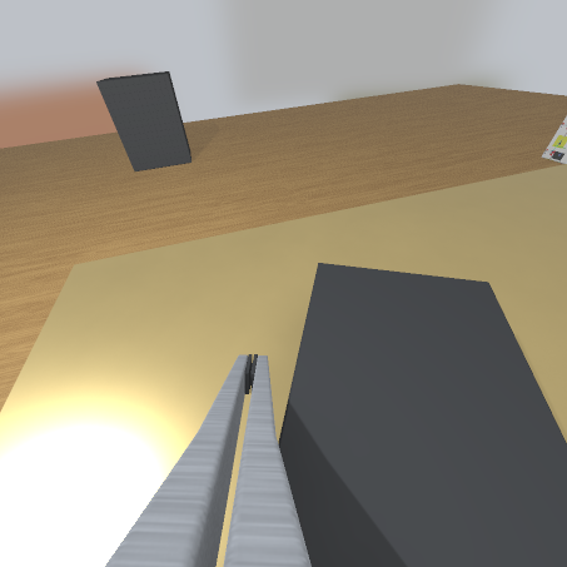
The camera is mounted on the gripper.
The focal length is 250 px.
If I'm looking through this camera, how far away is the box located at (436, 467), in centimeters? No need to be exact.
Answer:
8
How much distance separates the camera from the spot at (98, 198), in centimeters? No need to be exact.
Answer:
181
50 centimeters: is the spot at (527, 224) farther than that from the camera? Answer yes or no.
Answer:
No
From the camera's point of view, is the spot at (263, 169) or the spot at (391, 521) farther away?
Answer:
spot at (263, 169)
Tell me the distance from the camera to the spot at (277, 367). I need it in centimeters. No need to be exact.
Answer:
15
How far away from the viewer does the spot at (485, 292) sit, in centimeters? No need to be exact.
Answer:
12
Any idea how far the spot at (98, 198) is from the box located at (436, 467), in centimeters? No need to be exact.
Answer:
237
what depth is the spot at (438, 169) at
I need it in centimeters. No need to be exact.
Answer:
188
